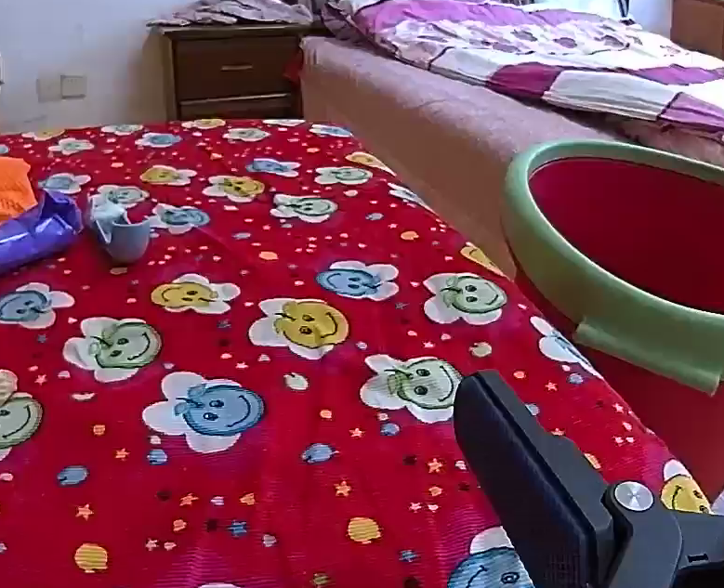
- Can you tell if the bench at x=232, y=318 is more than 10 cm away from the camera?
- Yes.
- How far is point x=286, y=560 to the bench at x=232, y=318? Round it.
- ~12 cm.
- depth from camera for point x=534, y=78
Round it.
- ~112 cm.
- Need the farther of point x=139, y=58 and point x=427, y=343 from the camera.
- Point x=139, y=58.
